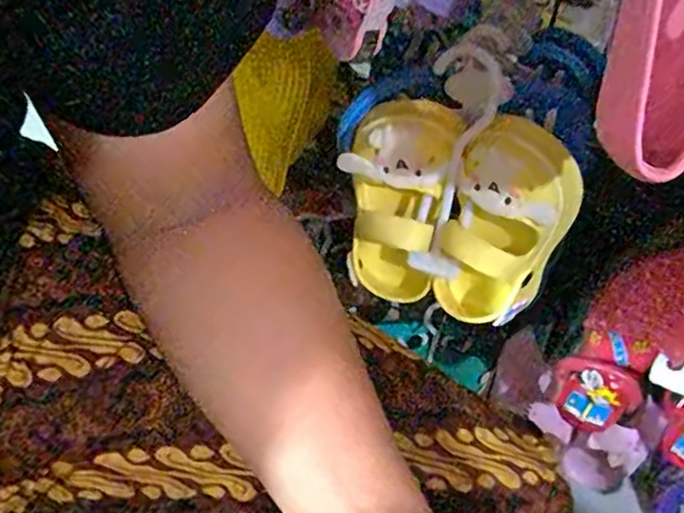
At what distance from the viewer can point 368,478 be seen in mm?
298

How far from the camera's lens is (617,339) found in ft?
1.40

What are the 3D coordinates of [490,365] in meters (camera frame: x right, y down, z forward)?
(0.165, 0.120, 0.665)

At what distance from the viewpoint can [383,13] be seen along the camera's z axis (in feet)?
1.15

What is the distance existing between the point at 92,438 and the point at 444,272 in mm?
246

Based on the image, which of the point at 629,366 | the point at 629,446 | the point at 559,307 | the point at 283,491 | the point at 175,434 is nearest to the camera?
the point at 283,491

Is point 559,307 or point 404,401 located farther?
point 559,307

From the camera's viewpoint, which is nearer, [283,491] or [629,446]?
[283,491]

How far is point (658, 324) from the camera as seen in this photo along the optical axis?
0.40m

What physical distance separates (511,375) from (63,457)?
17.57 inches

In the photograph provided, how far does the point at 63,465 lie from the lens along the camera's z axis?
0.36 metres

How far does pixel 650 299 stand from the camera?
1.314 ft

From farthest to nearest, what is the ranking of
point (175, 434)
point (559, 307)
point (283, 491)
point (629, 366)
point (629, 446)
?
point (629, 446)
point (559, 307)
point (629, 366)
point (175, 434)
point (283, 491)

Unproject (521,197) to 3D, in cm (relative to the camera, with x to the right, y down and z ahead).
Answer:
(11.7, -3.8, 38.8)

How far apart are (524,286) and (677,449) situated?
18.5 cm

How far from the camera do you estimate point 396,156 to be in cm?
41.3

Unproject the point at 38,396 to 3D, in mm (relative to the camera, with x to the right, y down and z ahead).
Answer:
(-167, 78, 364)

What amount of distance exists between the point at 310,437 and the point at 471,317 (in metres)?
0.19

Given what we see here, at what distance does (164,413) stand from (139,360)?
3.3 centimetres

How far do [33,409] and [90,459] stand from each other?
4.2 centimetres

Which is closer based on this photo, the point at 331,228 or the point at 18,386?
the point at 18,386

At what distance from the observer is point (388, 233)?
1.455ft

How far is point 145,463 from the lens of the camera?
0.36 meters
